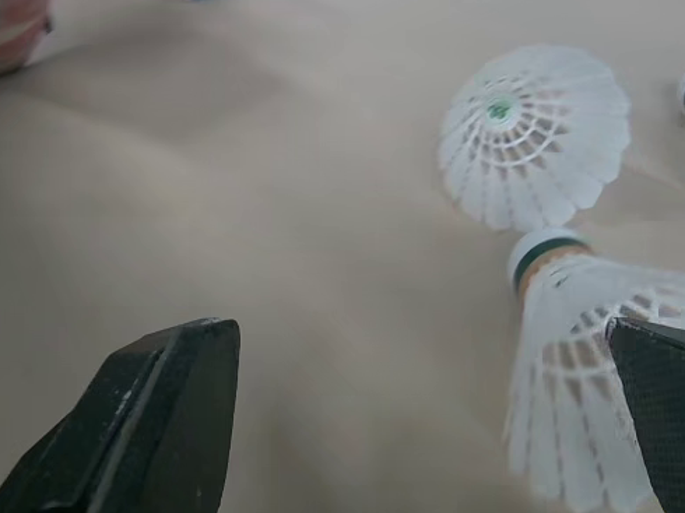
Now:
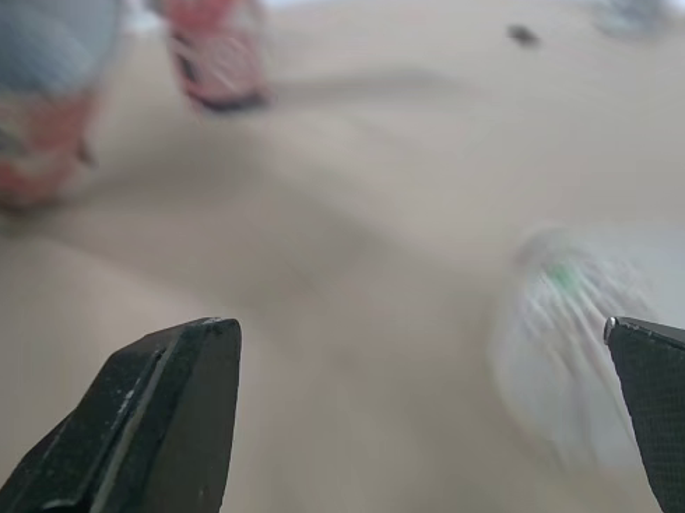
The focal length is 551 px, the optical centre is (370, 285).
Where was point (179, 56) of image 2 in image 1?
out of view
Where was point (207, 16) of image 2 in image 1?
out of view
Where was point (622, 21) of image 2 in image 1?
out of view
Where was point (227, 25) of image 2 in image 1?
out of view
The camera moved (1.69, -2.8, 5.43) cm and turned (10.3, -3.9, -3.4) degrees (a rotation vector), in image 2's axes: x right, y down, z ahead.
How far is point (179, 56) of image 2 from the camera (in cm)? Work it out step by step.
In image 1: out of view, so can't triangulate
Estimated depth ≈ 37.1 cm
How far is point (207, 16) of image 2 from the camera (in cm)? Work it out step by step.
In image 1: out of view, so can't triangulate
Estimated depth ≈ 35.6 cm
